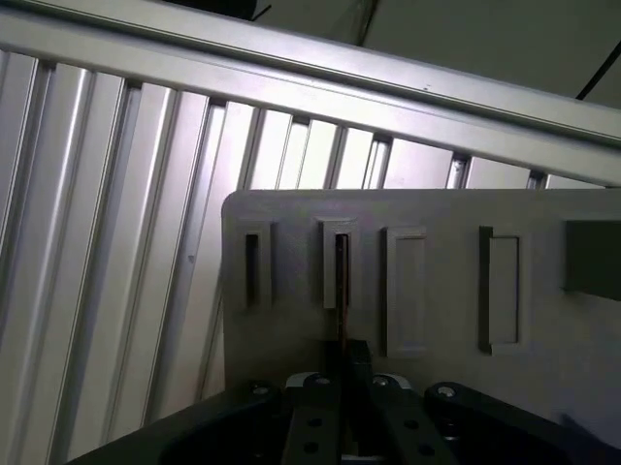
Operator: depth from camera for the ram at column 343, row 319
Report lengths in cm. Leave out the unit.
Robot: 17
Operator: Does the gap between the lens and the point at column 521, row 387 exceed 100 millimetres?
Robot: Yes.
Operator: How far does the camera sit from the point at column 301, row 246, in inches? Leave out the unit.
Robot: 7
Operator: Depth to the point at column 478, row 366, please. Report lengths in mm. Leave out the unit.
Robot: 177
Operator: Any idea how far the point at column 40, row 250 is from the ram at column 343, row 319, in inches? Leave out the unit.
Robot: 6
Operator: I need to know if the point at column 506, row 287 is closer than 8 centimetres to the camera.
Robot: No.
